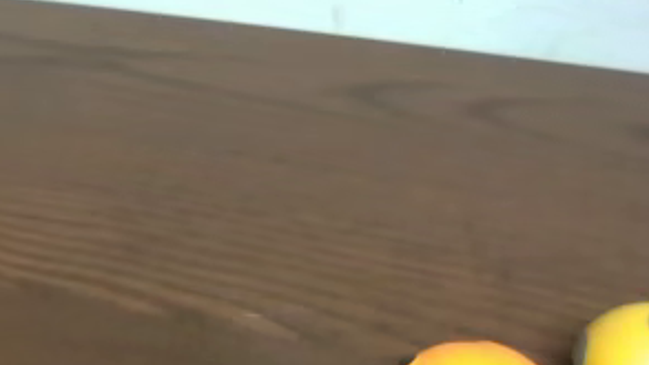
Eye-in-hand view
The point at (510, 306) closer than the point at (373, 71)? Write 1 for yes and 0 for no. 1
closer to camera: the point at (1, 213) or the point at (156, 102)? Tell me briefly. I'd say the point at (1, 213).
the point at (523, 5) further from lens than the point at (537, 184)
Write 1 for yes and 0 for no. 1
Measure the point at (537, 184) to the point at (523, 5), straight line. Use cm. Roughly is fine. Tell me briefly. Around 19 centimeters.
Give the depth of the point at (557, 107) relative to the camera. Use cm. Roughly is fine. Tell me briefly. Approximately 54 centimeters.
